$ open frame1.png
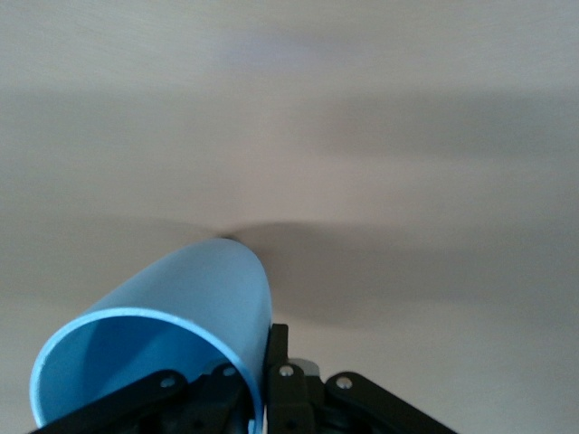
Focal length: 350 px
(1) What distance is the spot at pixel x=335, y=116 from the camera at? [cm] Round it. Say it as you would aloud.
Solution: Nineteen centimetres.
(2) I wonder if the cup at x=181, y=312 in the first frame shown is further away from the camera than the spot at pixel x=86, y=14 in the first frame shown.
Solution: No.
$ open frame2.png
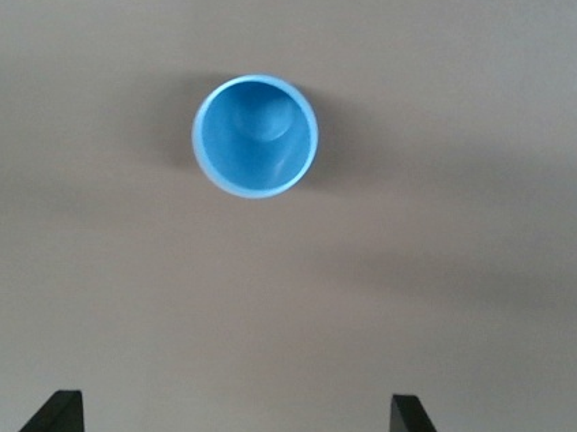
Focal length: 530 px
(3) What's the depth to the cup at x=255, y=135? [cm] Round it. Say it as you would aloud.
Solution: Forty-four centimetres.
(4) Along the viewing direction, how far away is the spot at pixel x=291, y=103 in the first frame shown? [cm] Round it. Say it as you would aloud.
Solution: Nineteen centimetres.
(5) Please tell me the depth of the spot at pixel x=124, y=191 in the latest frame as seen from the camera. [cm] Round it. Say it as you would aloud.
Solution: Forty-six centimetres.
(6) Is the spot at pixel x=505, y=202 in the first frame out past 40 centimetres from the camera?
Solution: No.
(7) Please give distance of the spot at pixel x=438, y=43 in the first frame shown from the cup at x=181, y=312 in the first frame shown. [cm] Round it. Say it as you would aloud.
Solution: Seventeen centimetres.
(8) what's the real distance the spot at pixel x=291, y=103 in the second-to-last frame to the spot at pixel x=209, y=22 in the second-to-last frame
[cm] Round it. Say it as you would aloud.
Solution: Six centimetres.
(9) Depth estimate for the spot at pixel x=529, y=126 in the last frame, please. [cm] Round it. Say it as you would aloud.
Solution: Forty-four centimetres.
